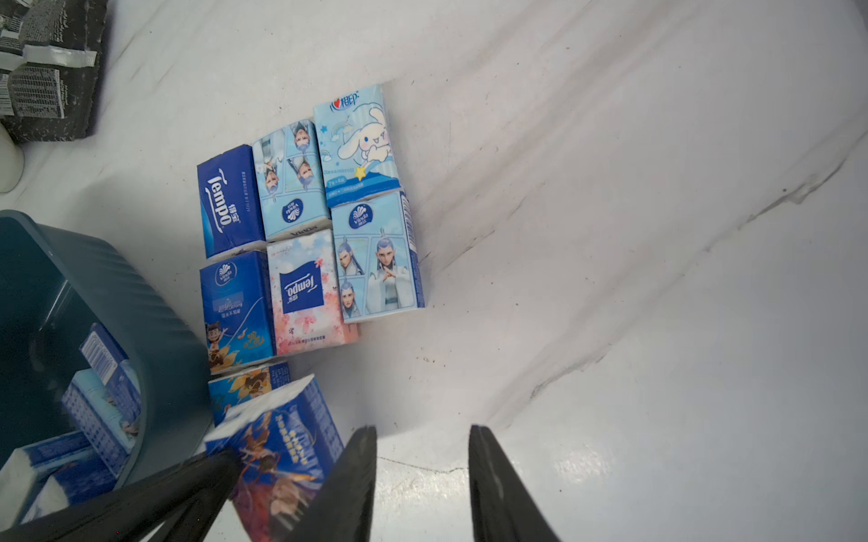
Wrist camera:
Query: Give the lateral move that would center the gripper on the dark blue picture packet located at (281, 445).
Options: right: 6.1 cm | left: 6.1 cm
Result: left: 6.1 cm
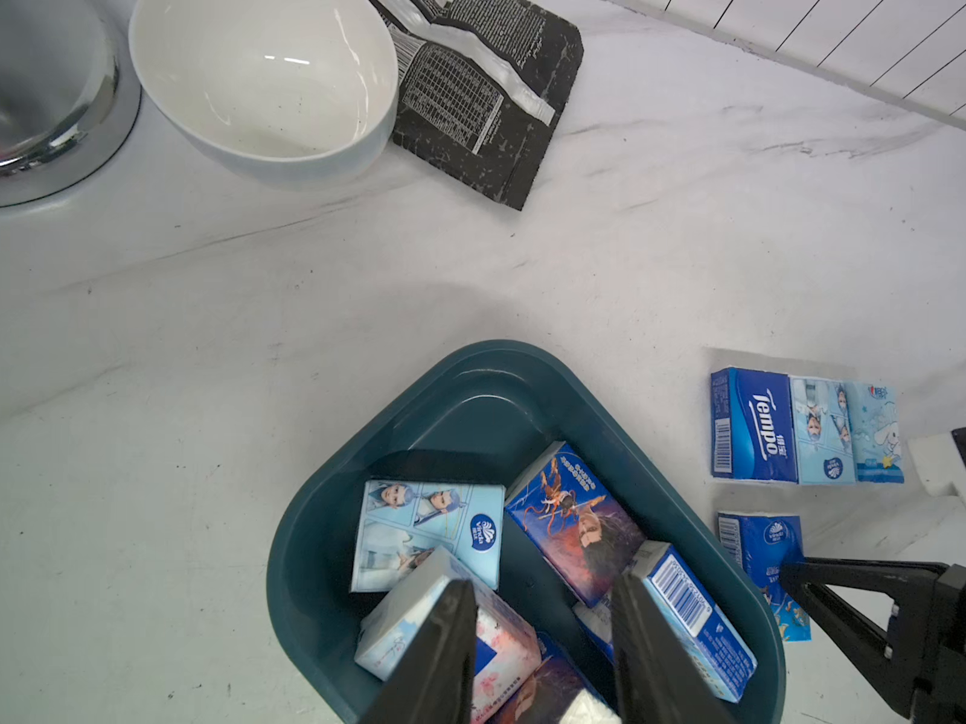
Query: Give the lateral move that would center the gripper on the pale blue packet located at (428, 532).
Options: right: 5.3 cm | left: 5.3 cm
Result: left: 5.3 cm
